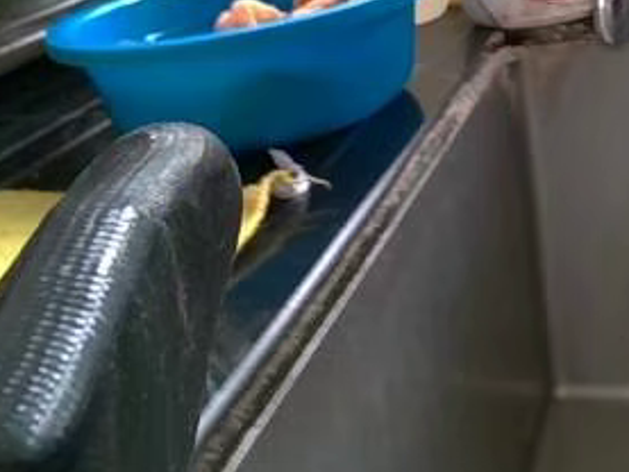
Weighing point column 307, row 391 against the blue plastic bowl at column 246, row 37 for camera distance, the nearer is point column 307, row 391.
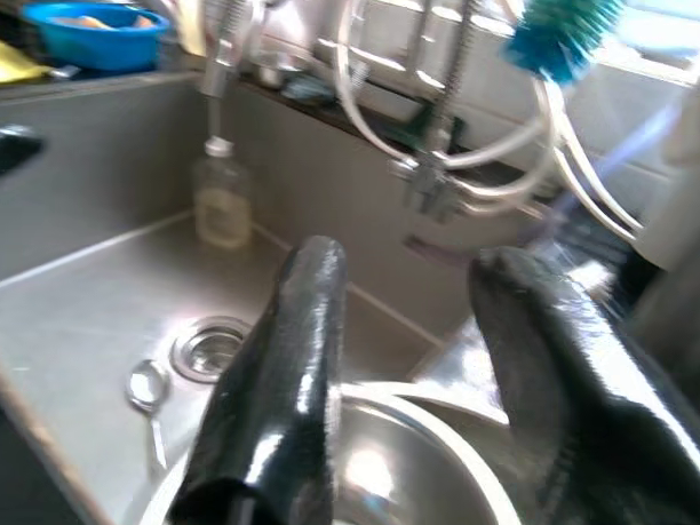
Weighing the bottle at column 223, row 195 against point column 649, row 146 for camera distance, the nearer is point column 649, row 146.
